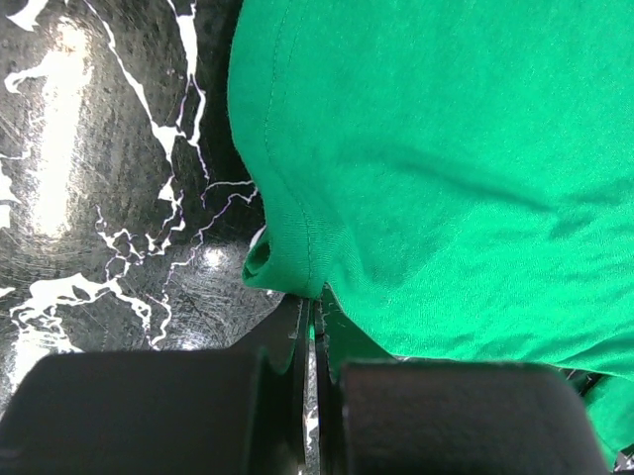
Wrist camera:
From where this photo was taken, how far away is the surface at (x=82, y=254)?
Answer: 0.141 meters.
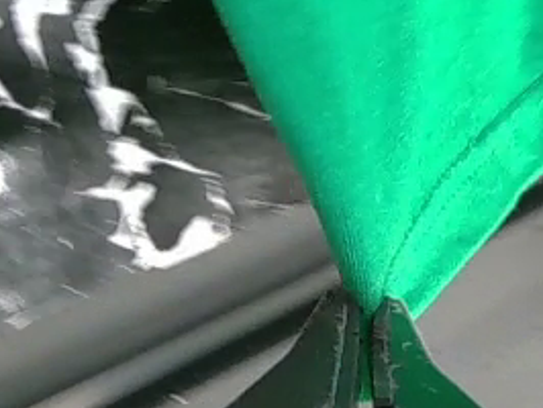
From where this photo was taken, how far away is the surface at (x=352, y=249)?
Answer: 0.138 meters.
